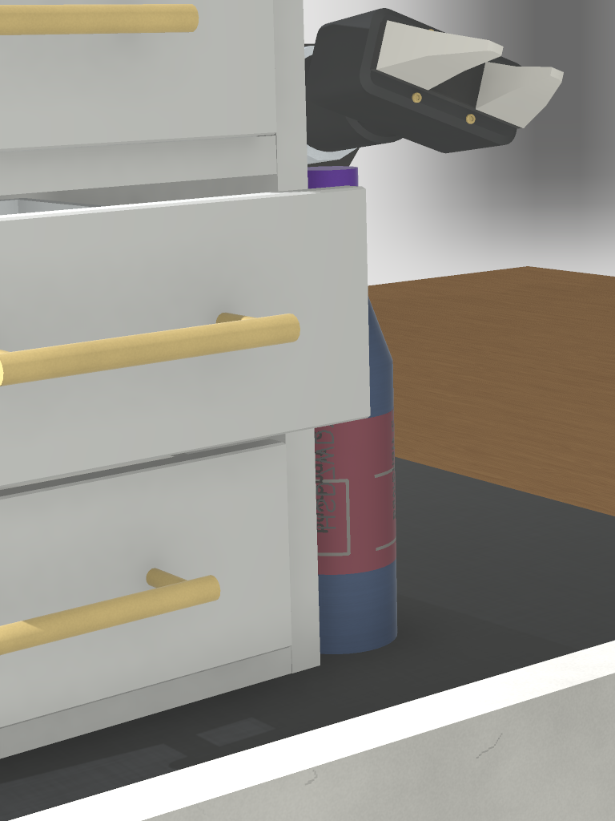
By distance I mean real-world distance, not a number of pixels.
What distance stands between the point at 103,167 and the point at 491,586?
1.147ft

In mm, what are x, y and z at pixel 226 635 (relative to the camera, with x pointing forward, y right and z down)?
(778, -36, 100)

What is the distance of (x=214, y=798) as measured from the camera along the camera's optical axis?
42.6cm

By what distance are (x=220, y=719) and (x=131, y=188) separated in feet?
0.89

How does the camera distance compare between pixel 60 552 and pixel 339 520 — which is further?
pixel 339 520

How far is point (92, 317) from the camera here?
642mm

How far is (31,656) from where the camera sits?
717 millimetres

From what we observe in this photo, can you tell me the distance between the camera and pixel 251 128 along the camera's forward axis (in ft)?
2.45

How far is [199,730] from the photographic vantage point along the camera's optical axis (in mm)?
754

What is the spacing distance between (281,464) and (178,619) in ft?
0.27

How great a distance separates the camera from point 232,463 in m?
0.77

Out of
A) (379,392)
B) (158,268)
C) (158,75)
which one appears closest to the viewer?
(158,268)

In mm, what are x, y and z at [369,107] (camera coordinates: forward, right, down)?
(880, 31, -153)

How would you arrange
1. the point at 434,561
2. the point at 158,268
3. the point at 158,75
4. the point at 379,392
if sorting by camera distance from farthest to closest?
the point at 434,561 > the point at 379,392 > the point at 158,75 > the point at 158,268

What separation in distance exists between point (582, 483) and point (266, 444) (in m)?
2.91

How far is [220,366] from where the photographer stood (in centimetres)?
68.1

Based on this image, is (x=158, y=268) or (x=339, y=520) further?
(x=339, y=520)

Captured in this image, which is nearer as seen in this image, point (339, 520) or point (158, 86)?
point (158, 86)

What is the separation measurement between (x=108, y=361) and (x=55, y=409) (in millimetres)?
41

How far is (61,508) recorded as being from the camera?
2.347 ft

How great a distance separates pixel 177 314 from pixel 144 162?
0.10m

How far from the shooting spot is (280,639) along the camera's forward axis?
2.616 feet

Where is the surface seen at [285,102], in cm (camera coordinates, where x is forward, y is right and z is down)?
(77.0, -1.0, -13.6)
